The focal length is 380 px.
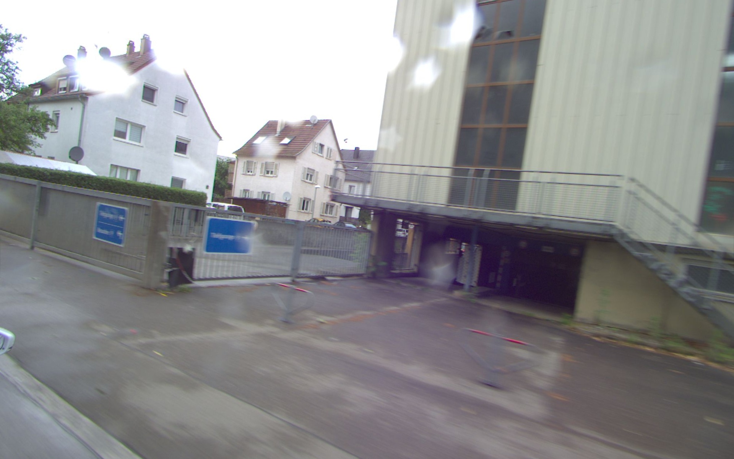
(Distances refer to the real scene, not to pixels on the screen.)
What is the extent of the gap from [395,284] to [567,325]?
501cm

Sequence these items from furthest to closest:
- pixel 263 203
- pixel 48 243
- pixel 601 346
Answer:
pixel 263 203 → pixel 48 243 → pixel 601 346

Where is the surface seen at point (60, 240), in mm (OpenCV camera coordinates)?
(-7001, 7, 8571)

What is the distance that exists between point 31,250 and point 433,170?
10.9m

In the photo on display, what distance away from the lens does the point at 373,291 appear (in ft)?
32.7

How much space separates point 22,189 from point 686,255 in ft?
53.9

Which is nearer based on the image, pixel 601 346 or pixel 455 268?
pixel 601 346

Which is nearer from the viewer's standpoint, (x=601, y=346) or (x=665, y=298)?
(x=601, y=346)

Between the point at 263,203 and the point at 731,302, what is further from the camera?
the point at 263,203

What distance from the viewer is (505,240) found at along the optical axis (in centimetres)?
1662

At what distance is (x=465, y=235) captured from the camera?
17576mm

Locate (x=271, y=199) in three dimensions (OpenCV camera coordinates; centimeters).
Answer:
(-936, -373, 3630)

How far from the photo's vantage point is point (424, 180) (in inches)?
419

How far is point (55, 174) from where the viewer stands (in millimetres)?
16027

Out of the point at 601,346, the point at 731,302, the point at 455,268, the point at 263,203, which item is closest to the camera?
the point at 601,346

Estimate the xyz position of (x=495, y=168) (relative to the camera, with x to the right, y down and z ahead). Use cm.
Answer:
(363, -198, 1080)

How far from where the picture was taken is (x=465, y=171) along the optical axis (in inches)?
440

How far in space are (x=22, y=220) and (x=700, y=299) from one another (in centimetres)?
1589

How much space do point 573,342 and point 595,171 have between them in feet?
14.9

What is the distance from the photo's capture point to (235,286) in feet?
25.9

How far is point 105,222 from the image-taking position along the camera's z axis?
294 inches

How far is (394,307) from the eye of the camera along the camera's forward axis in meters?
8.21

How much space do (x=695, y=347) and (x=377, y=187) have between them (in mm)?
8976
